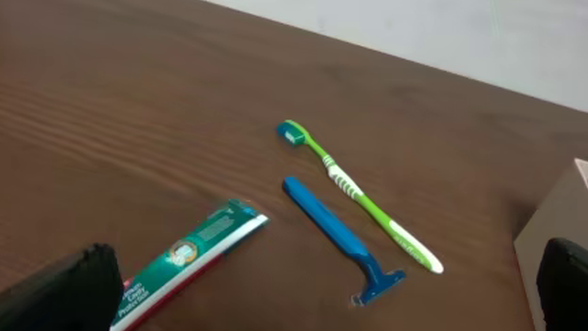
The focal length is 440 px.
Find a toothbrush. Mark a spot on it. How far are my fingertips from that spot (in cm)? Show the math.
Where the fingertips would meet: pixel (315, 264), depth: about 9.5 cm
Toothbrush: pixel (355, 195), depth: about 35.6 cm
Forward = object depth - fingertip depth = 35.6 - 9.5 = 26.1 cm
Right of the fingertips: about 3.0 cm
Down from the fingertips: about 3.7 cm
Straight-line distance = sqrt(forward^2 + right^2 + down^2) = sqrt(26.1^2 + 3.0^2 + 3.7^2) = 26.5 cm
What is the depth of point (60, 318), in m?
0.075
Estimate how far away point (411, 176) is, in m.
0.404
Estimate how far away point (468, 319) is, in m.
0.290
